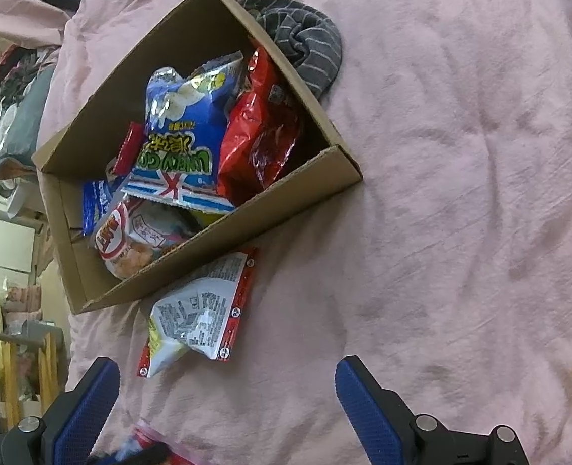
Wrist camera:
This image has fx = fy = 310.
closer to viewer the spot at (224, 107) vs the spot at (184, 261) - the spot at (224, 107)
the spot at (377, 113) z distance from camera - 0.239 meters
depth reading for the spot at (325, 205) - 0.241 meters
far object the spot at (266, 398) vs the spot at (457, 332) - the spot at (266, 398)
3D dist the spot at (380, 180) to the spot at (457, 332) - 0.119 meters
